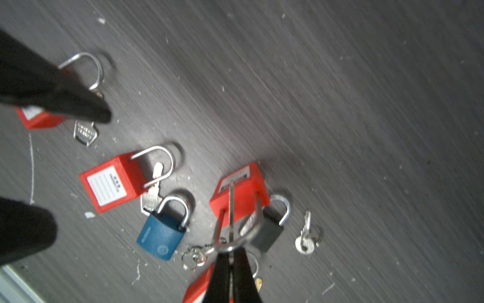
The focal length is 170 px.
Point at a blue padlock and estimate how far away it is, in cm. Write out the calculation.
Position in the image: (162, 234)
Opposite edges: (151, 254), (182, 195)
Apparent size = sqrt((182 - 151)^2 + (254 - 195)^2) = 67 px
True size: about 6.3 cm
Depth = focal length * true size / apparent size = 170 * 6.3 / 67 = 16.0 cm
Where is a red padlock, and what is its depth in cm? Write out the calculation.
Position in the image: (115, 183)
Opposite edges: (120, 155), (139, 195)
Apparent size = sqrt((139 - 120)^2 + (195 - 155)^2) = 44 px
True size: about 3.7 cm
Depth = focal length * true size / apparent size = 170 * 3.7 / 44 = 14.3 cm
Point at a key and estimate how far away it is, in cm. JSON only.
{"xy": [150, 199], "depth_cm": 17.0}
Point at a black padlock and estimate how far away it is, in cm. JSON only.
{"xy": [273, 228], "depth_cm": 15.2}
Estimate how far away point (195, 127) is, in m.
0.156
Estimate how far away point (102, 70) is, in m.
0.147
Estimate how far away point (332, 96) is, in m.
0.141
